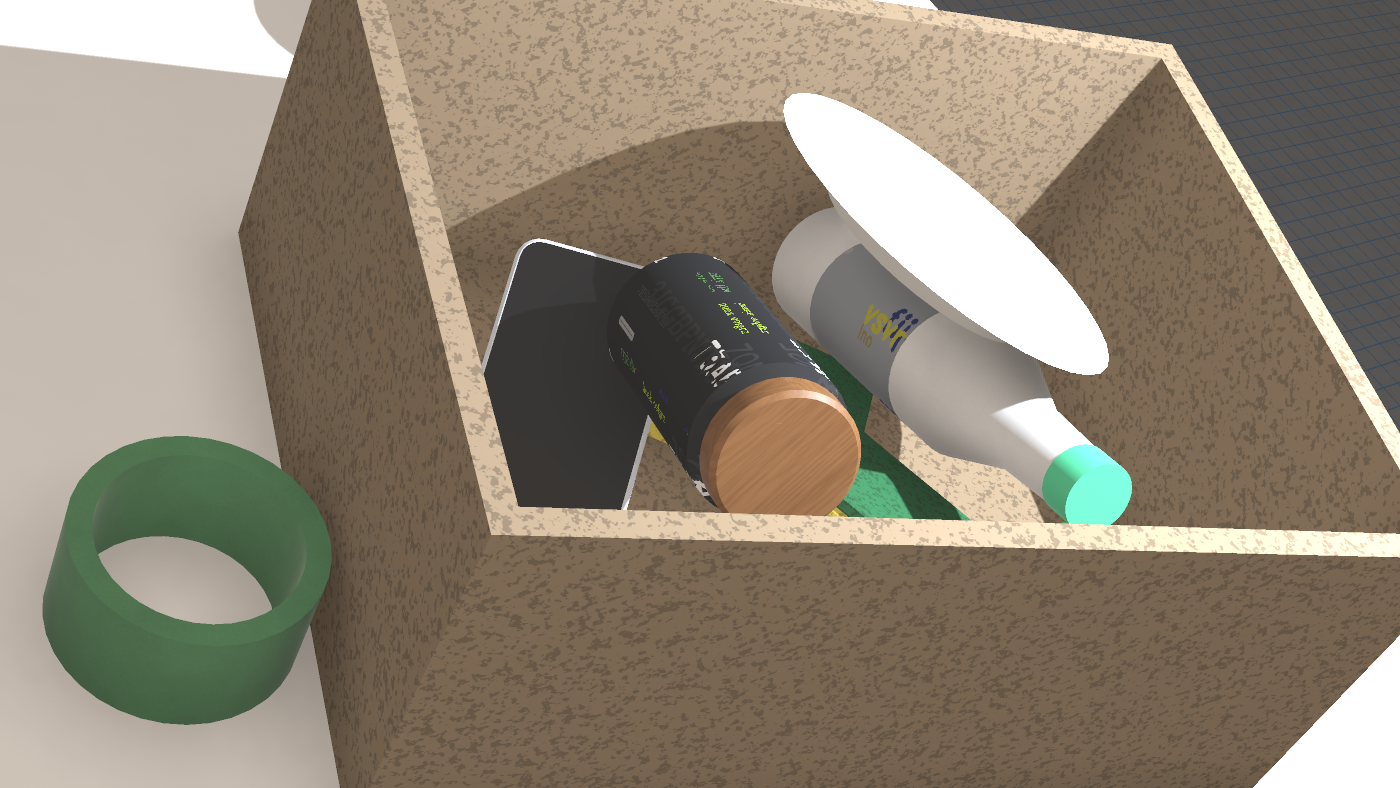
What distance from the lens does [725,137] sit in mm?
991

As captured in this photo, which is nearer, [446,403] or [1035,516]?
[446,403]

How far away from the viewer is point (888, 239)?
35.53 inches

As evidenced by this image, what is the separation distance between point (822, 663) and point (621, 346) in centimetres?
15.4

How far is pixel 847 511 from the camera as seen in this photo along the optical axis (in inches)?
35.01

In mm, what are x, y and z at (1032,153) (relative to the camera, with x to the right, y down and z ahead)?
(157, -113, 1052)

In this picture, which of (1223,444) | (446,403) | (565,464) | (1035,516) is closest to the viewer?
(446,403)

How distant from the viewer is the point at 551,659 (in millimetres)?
740

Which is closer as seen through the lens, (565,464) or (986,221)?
(565,464)

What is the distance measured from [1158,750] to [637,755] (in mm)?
235

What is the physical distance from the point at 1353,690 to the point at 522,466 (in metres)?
0.420

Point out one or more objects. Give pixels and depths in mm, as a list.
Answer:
- bottle (941, 373): 916 mm

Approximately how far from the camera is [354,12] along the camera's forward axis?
834 mm

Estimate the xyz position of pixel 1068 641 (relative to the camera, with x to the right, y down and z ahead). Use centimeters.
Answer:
(13.5, 9.1, 82.1)

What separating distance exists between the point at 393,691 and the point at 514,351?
18.9 centimetres

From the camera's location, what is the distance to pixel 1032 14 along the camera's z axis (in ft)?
10.095

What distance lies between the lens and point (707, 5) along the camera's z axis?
3.046 feet

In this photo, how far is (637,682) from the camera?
76.5 cm
